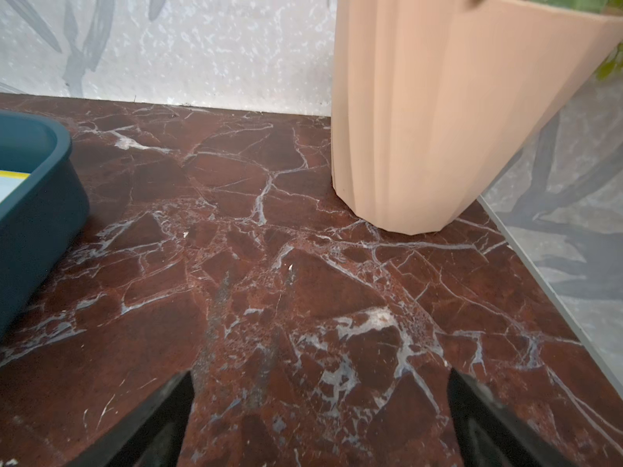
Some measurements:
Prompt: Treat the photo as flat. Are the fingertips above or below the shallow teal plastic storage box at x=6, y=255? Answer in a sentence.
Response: The fingertips appear below the shallow teal plastic storage box at x=6, y=255 in the photo.

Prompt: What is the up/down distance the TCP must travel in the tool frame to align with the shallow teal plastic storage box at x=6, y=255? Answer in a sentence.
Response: You need 0.8 centimeters up.

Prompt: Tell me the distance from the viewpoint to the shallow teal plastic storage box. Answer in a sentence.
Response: I'd estimate 15.7 centimeters.

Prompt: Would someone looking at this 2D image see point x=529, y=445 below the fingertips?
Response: Yes.

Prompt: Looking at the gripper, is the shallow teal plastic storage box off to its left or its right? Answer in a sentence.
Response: It's left for the shallow teal plastic storage box.

